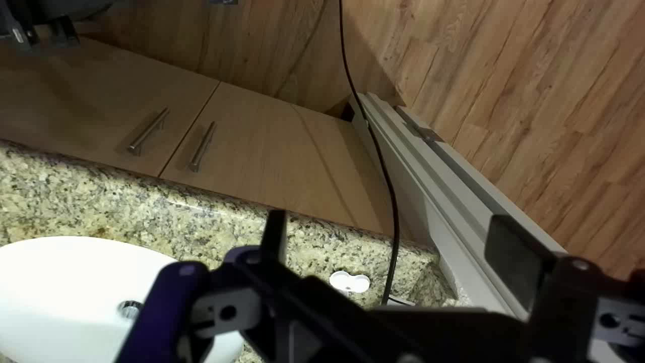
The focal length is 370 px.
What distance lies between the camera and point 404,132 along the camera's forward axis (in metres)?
0.953

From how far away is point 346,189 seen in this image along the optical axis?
2.351ft

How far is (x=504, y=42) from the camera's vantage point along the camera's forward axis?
1.376 m

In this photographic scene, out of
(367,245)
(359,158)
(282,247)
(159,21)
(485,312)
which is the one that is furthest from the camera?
(159,21)

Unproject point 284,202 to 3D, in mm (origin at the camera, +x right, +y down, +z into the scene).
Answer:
(-59, 30, 575)

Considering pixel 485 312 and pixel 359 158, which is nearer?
pixel 485 312

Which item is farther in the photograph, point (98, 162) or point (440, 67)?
point (440, 67)

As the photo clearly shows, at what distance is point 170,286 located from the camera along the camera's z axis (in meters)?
0.100

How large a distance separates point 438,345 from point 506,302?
39.8 cm

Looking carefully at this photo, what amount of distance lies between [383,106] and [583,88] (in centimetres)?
91.7

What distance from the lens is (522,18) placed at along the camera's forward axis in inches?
52.91

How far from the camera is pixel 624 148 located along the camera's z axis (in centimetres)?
164.9

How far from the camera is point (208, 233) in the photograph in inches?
20.43

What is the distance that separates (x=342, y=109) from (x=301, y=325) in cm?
135.5

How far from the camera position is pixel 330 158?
863 millimetres

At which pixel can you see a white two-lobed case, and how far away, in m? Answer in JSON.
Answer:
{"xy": [349, 282], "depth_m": 0.573}

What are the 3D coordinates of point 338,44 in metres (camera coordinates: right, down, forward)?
(0.056, -0.490, 1.304)

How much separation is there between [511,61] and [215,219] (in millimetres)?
1355
